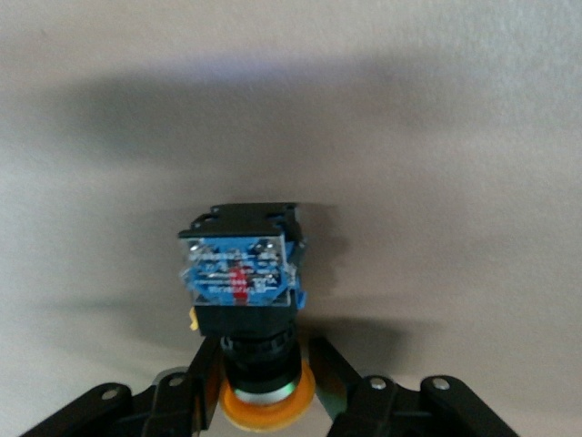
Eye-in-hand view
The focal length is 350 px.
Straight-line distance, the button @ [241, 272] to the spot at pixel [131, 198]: 6 centimetres.
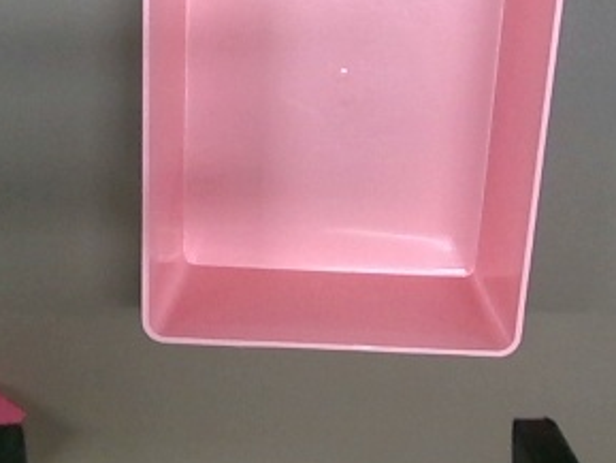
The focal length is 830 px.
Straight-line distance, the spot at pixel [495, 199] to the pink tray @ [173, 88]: 24 centimetres.
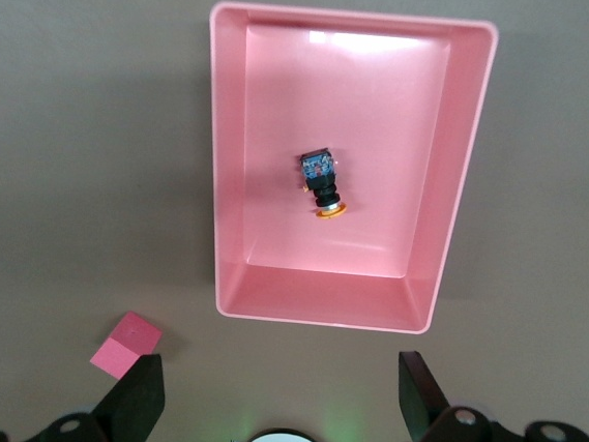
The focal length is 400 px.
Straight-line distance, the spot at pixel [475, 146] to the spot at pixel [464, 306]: 22 centimetres.
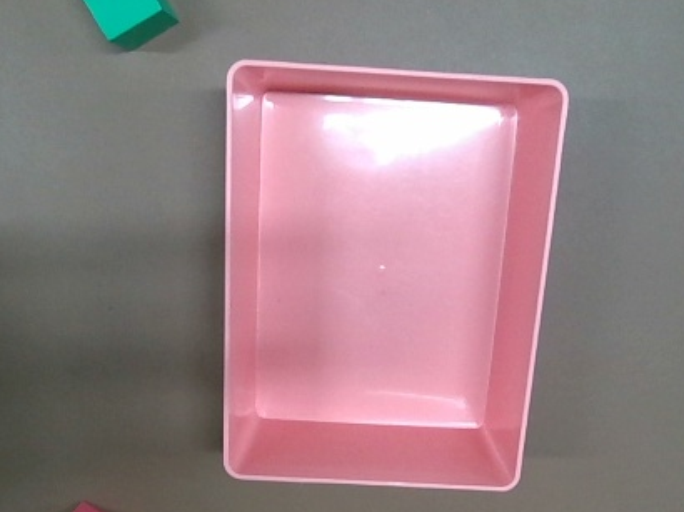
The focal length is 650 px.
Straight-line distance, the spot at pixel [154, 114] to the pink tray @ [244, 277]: 16 centimetres.
